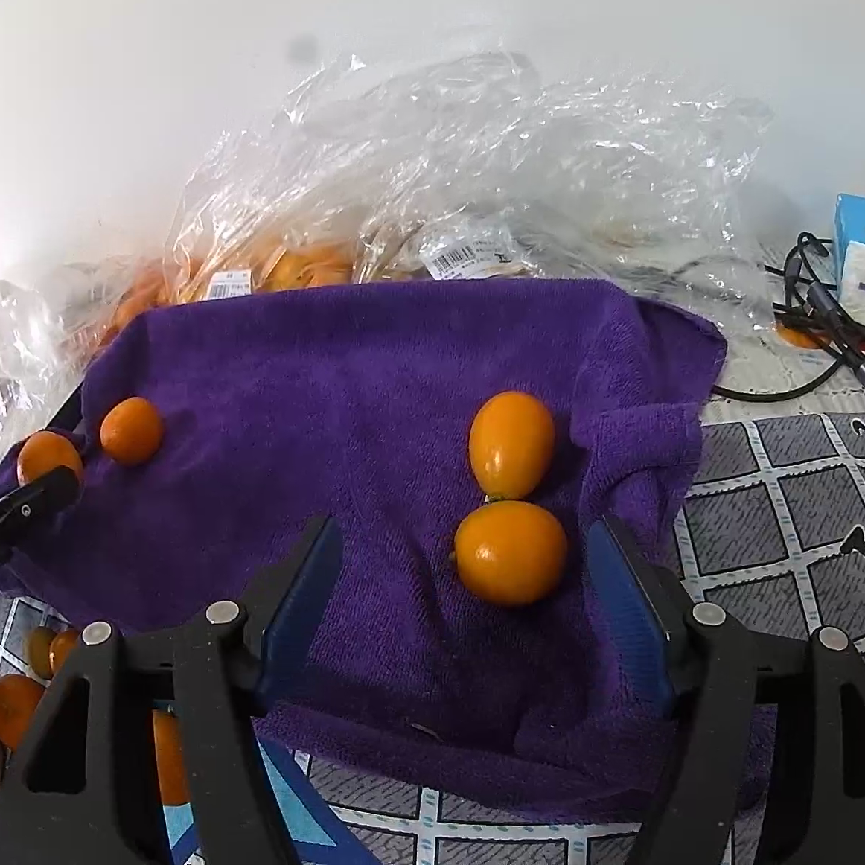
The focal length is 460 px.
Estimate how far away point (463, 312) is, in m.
0.229
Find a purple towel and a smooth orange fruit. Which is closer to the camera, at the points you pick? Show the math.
Purple towel: pixel (330, 399), depth ≈ 22.6 cm
Smooth orange fruit: pixel (512, 547), depth ≈ 12.6 cm
Comparison: 12.6 < 22.6
Answer: smooth orange fruit
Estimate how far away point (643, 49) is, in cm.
24.5
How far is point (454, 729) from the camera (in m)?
0.109
